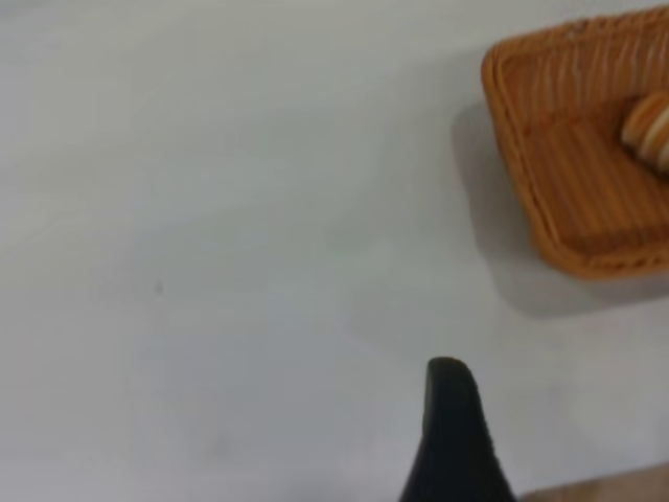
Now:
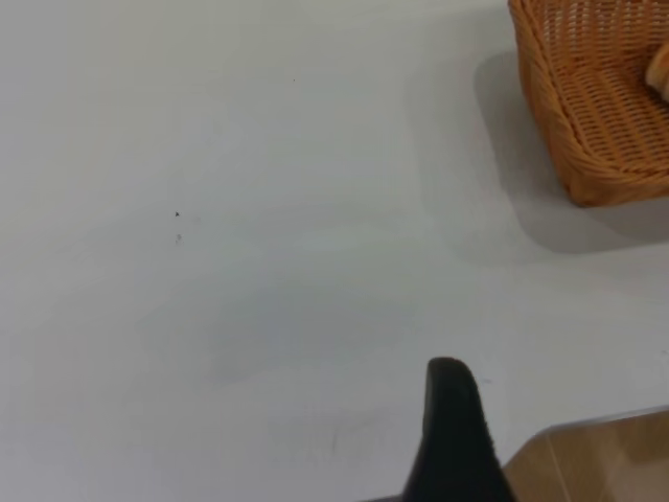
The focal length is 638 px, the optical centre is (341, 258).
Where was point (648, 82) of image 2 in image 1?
[624, 139]
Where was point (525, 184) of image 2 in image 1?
[501, 246]
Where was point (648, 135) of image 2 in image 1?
[624, 198]
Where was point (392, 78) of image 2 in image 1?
[370, 133]
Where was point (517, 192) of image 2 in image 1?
[494, 255]
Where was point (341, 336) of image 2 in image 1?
[325, 412]
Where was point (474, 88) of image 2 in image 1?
[451, 141]
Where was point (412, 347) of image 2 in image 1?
[393, 422]
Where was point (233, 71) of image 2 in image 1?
[211, 129]
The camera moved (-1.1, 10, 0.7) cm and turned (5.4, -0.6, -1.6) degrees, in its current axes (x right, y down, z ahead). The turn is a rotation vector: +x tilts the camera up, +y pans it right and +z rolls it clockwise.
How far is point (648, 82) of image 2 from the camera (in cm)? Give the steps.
Same point in image 1: (624, 139)
Lens distortion: small
With the camera's turn undone = (624, 139) rotated by (-5.4, 0.6, 1.6) degrees = (631, 208)
Disparity in y = 208 - 82 = 126 px
Pixels from centre = 208 - 258 = -50 px
Depth = (focal length * move down - pixels from centre * move ahead) / disparity = (638 * 10 - (-50) * 0.7) / 126 = (6380 - (-35)) / 126 = 6415 / 126 = 50.9 cm
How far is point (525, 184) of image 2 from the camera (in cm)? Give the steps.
Same point in image 1: (501, 246)
Lens distortion: small
With the camera's turn undone = (501, 246) rotated by (-5.4, 0.6, 1.6) degrees = (508, 311)
Disparity in y = 311 - 184 = 127 px
Pixels from centre = 311 - 258 = 53 px
Depth = (focal length * move down - pixels from centre * move ahead) / disparity = (638 * 10 - 53 * 0.7) / 127 = (6380 - 37.1) / 127 = 6342.9 / 127 = 49.9 cm
